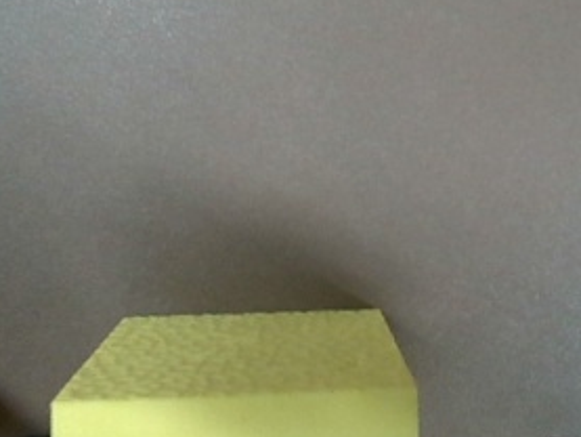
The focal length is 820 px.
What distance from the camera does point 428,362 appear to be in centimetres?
19.8

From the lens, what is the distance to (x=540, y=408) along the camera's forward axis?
0.200 m

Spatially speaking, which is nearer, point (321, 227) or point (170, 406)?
point (170, 406)

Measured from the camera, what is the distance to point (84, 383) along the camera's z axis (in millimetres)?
144

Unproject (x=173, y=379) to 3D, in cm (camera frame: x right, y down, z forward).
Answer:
(-2.0, 2.8, 14.5)

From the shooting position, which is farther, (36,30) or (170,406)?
(36,30)

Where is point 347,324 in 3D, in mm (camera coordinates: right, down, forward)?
(13, 23, 178)

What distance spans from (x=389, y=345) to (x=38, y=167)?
9.2 cm

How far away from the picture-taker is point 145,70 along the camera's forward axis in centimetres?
19.1

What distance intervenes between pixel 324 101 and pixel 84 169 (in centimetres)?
5.8

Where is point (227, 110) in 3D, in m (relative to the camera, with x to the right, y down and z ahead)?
(-0.014, -0.025, 0.192)

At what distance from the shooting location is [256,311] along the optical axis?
197mm

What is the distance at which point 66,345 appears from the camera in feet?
0.651

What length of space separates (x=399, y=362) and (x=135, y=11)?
0.331 feet

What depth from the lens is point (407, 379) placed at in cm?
14.0

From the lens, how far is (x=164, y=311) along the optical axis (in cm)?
19.7

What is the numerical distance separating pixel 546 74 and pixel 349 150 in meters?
0.051

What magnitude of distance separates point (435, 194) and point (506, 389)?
0.052 m

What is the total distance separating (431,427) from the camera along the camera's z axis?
0.200 metres

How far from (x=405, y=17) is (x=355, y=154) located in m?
0.034

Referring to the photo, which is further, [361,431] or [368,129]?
[368,129]
